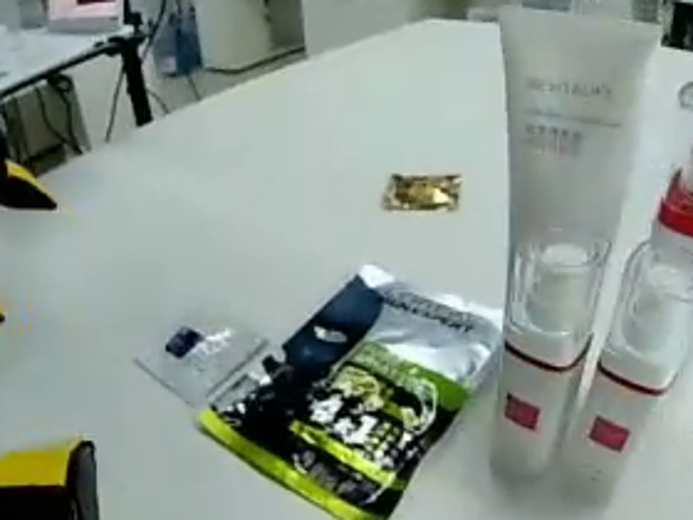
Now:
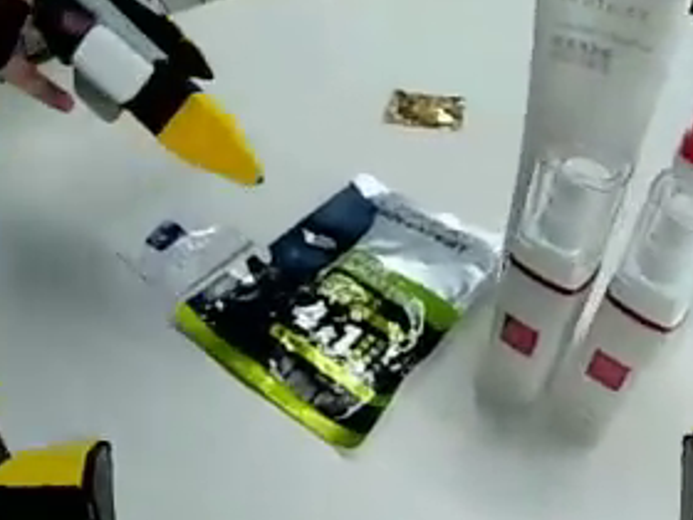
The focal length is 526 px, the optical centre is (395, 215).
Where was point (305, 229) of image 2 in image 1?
[316, 325]
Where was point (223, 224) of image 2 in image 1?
[238, 326]
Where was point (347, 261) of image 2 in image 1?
[358, 353]
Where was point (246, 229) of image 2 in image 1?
[259, 330]
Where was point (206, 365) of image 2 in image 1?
[232, 463]
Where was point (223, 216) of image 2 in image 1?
[237, 319]
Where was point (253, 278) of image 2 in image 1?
[270, 378]
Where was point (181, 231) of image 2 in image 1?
[198, 336]
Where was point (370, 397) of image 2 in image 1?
[389, 481]
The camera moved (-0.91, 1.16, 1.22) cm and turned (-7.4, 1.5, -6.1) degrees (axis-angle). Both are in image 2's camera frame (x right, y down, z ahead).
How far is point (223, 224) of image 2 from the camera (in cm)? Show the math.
Same point in image 1: (238, 326)
Lens distortion: too large to triangulate
Estimated depth ≈ 31.2 cm
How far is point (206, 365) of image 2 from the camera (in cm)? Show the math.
Same point in image 1: (232, 463)
Lens distortion: too large to triangulate
Estimated depth ≈ 22.9 cm
